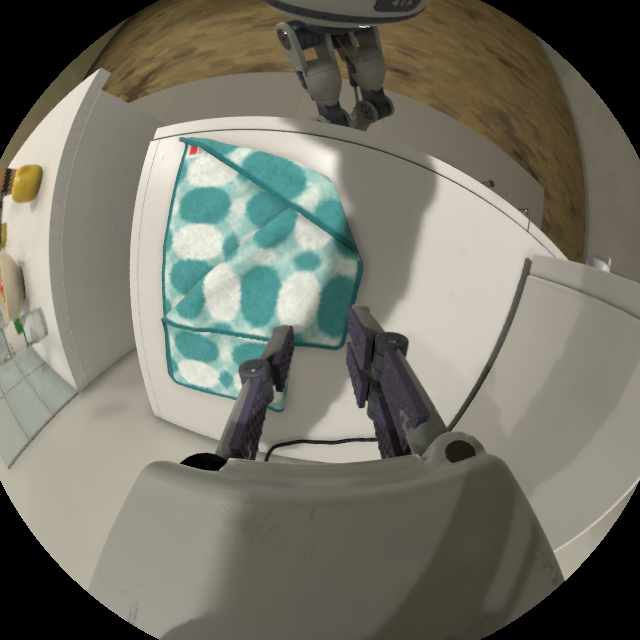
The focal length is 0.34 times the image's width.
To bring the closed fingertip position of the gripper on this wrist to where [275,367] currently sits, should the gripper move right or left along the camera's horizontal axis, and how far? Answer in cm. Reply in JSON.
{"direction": "left", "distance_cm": 2.2}

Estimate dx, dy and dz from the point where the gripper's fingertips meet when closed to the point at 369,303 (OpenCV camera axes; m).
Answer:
(0.049, -0.034, 0.084)

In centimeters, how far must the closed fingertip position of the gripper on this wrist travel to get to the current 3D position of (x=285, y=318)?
8.7

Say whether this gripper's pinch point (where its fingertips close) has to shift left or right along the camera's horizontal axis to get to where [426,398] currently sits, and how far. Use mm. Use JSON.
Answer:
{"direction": "right", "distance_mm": 30}

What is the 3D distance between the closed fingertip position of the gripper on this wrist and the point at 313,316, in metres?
0.09

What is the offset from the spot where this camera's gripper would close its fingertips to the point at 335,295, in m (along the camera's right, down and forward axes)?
(0.015, -0.042, 0.079)

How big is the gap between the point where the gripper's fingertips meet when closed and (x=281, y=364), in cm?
3.4

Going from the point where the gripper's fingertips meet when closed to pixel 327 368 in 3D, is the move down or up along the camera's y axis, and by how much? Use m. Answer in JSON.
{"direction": "down", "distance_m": 0.037}

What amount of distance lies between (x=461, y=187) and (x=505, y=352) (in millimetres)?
210

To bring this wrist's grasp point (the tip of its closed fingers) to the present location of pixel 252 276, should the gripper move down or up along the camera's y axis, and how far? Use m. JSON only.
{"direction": "up", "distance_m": 0.059}

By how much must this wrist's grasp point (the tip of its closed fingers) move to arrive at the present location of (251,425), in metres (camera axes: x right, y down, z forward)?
(-0.024, 0.019, -0.063)

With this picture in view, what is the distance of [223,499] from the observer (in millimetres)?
25

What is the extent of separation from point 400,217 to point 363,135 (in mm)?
93

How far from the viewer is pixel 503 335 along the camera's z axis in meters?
0.23

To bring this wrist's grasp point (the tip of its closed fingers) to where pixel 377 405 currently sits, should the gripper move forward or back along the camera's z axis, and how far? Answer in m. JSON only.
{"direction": "back", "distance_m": 0.037}

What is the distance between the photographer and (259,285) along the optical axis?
0.649 ft

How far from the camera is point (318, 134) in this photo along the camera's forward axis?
15.5 cm

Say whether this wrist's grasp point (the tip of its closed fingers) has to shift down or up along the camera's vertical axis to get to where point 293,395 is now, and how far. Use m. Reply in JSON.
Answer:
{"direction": "down", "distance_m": 0.075}

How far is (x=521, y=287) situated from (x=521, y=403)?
15.3 centimetres

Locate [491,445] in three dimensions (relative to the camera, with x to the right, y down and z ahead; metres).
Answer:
(0.220, 0.161, 0.181)
